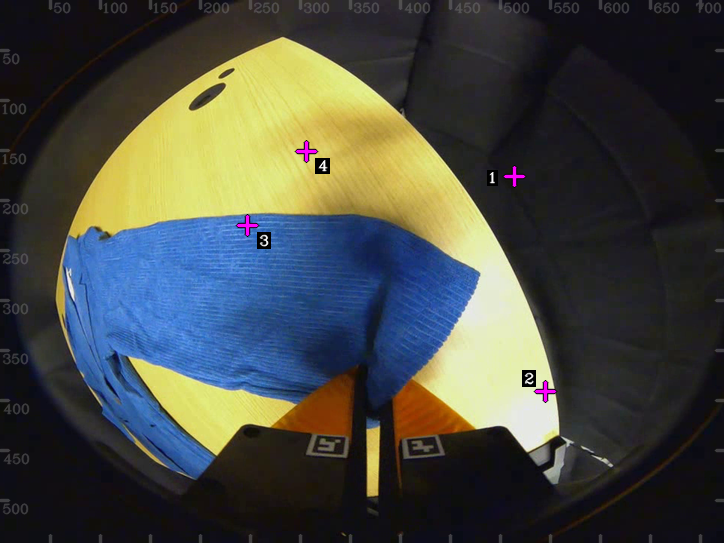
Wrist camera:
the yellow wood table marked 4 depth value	5.7 inches
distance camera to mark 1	18.8 inches
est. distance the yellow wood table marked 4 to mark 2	10.5 inches
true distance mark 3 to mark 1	24.2 inches
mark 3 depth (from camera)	5.6 inches
